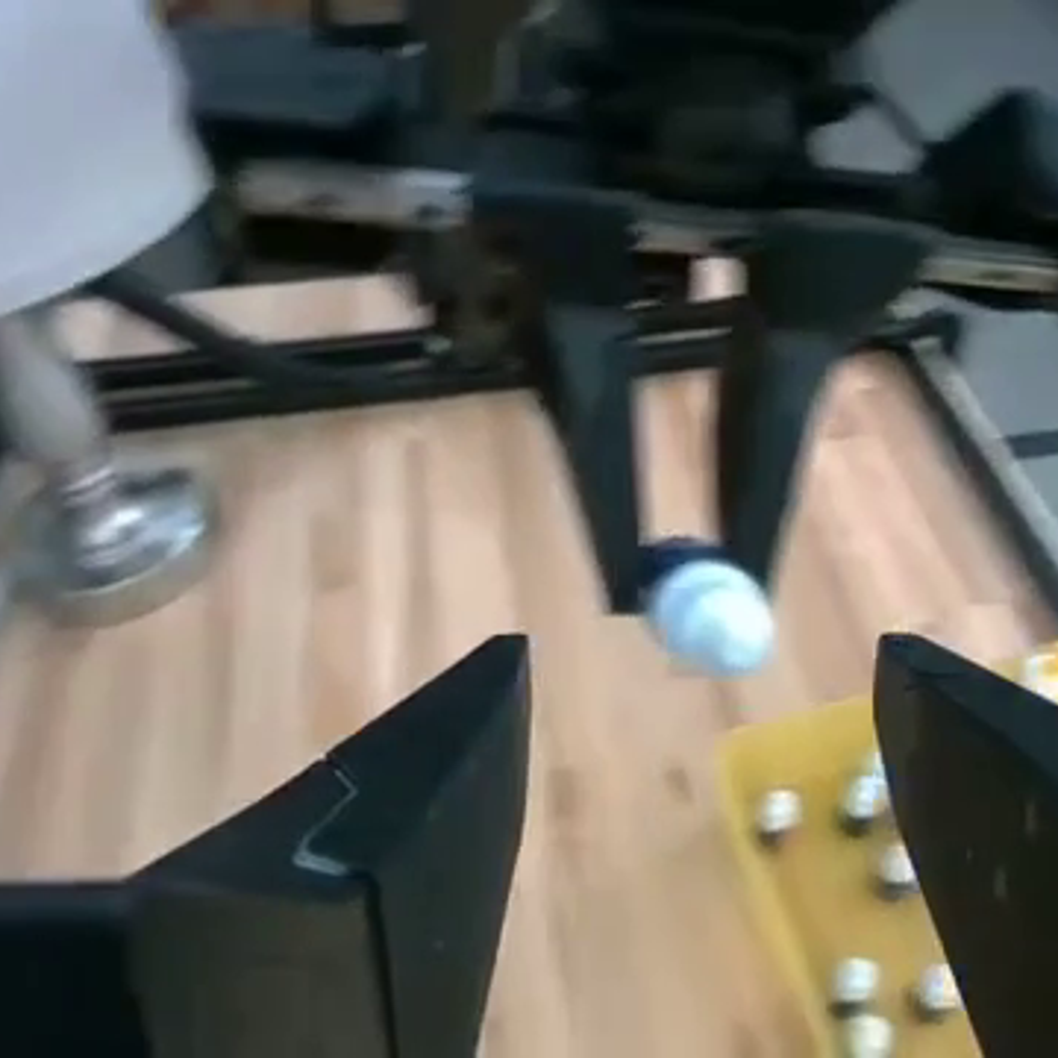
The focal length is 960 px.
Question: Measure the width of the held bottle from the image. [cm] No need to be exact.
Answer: about 2 cm

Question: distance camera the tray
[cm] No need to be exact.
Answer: about 52 cm

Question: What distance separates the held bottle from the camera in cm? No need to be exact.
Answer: about 15 cm

